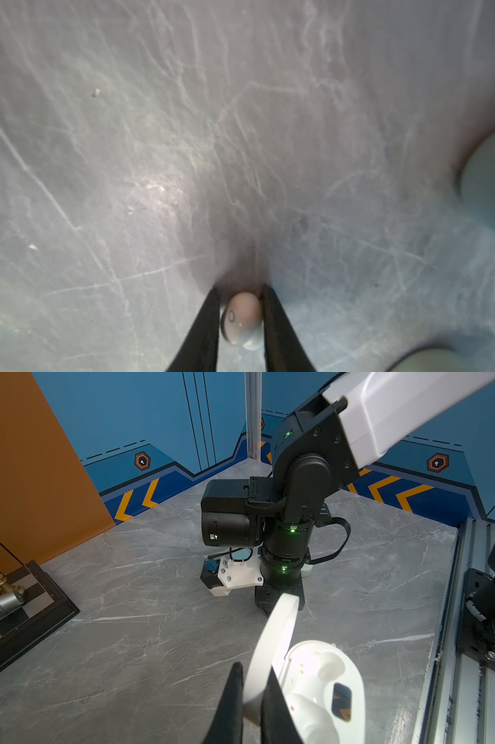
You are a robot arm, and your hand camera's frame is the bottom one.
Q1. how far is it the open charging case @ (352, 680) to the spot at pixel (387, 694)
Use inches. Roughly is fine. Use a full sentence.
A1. Taking depth into account, the open charging case @ (352, 680) and the spot at pixel (387, 694) are 10 inches apart.

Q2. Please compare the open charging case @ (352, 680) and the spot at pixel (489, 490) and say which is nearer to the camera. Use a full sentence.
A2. Of the spot at pixel (489, 490) and the open charging case @ (352, 680), the one nearer the lens is the open charging case @ (352, 680).

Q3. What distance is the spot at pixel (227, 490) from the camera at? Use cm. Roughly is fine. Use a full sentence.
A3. The spot at pixel (227, 490) appears at a camera distance of 22 centimetres.

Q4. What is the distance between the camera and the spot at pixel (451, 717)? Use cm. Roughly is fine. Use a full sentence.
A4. The z-distance from the camera to the spot at pixel (451, 717) is 27 centimetres.

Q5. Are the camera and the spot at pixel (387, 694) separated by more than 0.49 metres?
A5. No

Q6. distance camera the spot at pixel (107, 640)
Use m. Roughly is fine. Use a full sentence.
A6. The estimated depth of the spot at pixel (107, 640) from the camera is 0.36 metres.

